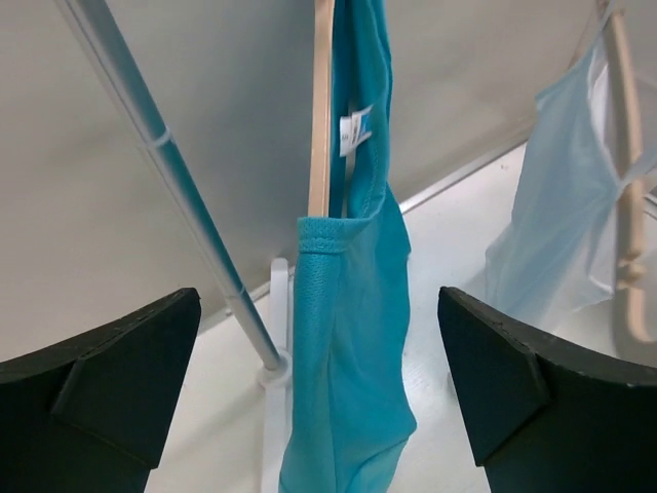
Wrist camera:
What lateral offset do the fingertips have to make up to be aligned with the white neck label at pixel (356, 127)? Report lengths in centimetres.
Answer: right by 1.9
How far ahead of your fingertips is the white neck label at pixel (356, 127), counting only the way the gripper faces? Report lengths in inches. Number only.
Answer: 4.0
